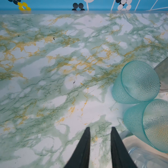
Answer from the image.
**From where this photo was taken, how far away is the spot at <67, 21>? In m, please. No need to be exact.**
Approx. 0.34 m

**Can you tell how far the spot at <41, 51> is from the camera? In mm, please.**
Approx. 312 mm

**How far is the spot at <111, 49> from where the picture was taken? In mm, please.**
Approx. 314 mm

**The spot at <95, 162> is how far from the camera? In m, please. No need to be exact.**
Approx. 0.24 m

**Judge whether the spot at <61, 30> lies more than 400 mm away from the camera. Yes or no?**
No

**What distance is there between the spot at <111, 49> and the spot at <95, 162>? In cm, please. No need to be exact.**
Approx. 31 cm

